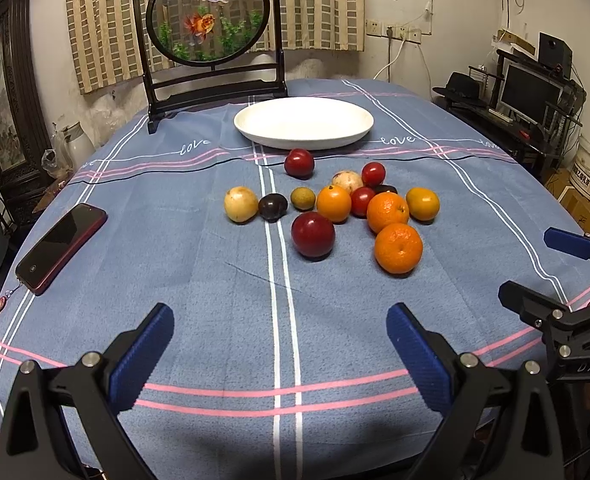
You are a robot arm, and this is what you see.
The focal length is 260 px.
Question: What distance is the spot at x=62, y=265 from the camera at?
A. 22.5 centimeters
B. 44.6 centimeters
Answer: A. 22.5 centimeters

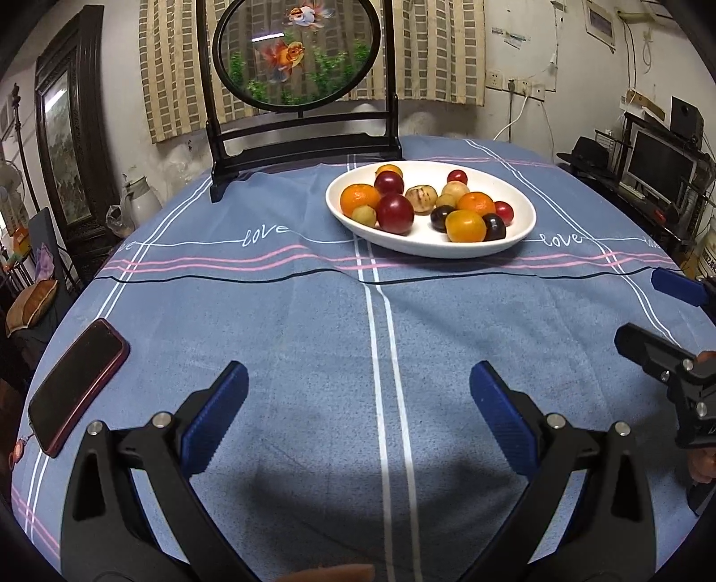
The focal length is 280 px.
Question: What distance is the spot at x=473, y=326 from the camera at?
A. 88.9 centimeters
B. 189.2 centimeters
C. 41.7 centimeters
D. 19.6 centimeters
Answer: D. 19.6 centimeters

